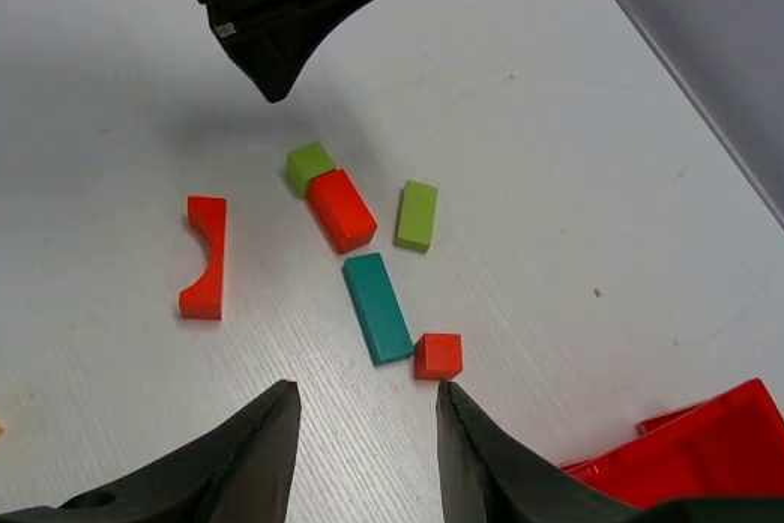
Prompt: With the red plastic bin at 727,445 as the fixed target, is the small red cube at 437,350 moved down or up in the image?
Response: down

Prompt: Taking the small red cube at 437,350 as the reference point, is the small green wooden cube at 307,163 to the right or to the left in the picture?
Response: left

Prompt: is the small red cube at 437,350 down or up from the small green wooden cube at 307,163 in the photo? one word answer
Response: down

